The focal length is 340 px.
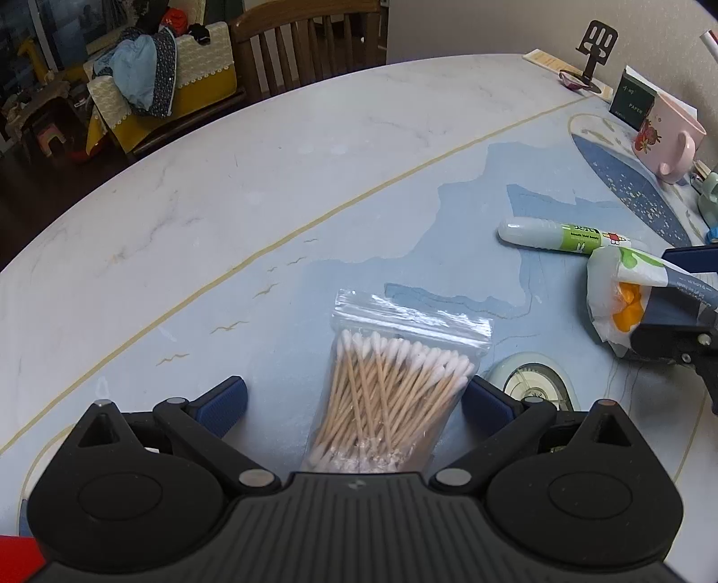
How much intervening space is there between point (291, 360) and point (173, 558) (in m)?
0.128

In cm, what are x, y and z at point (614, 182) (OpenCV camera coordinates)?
(25.5, -11.6, 24.5)

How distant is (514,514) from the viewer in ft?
0.144

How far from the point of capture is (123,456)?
2.13 inches

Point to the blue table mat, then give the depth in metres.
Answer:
(403, 215), 0.209 metres

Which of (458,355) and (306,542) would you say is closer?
(306,542)

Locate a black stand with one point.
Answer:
(595, 49)

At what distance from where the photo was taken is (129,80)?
0.907 metres

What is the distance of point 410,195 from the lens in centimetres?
21.8

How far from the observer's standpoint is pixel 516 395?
0.448 ft

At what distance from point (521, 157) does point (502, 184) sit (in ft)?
0.174

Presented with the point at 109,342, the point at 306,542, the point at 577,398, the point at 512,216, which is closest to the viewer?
the point at 306,542

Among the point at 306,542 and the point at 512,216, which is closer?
the point at 306,542

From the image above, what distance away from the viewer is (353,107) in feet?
0.919

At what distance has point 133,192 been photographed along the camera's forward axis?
229mm

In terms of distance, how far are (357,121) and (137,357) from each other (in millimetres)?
250

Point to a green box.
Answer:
(632, 99)

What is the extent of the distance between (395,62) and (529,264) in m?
0.930

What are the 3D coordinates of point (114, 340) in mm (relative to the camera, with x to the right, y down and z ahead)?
(-146, 24, 164)

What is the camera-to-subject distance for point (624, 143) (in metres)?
0.294
